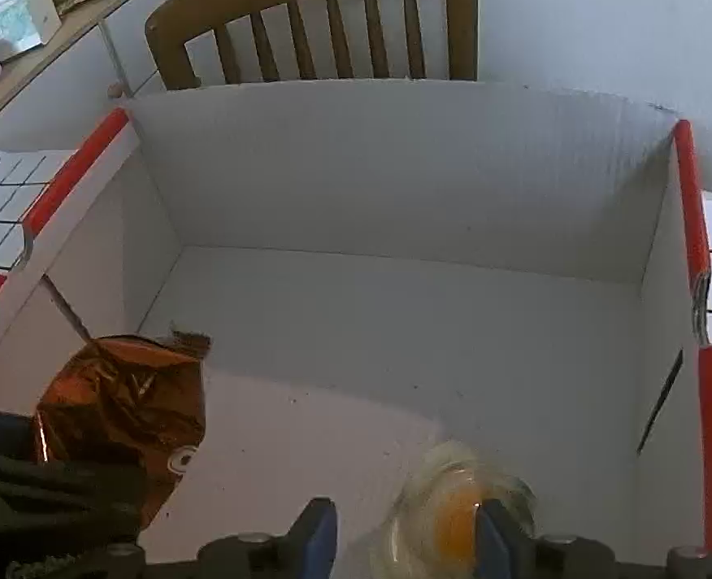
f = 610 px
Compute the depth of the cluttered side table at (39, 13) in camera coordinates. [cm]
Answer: 67.2 centimetres
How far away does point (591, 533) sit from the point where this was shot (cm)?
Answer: 21.7 centimetres
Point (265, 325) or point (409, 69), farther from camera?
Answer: Point (409, 69)
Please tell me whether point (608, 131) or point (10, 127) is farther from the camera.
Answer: Point (10, 127)
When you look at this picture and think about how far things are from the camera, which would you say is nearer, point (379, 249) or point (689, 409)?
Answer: Point (689, 409)
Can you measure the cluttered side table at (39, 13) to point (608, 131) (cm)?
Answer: 75.4 centimetres
